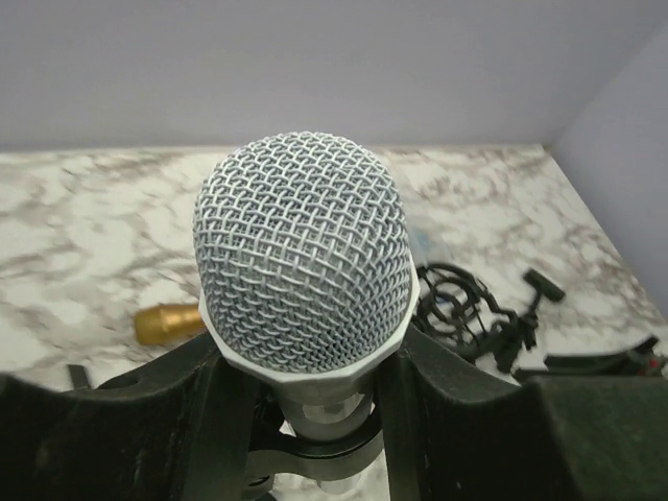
Depth estimate for point [567, 366], please. In cm, please.
=> 49.5
Give me the depth of point [352, 44]. In cm, please.
=> 58.9
What is the depth value of point [538, 237] in cm?
=> 76.3
If I'm looking through this camera, how far away is point [616, 199] in cm?
=> 83.3
Determine whether point [262, 124] is positioned at a distance of less than 110 centimetres from the camera. Write 1 for yes and 0 for no.
=> 1
From where this photo was taken, how far away is point [24, 271] in cm?
=> 49.1
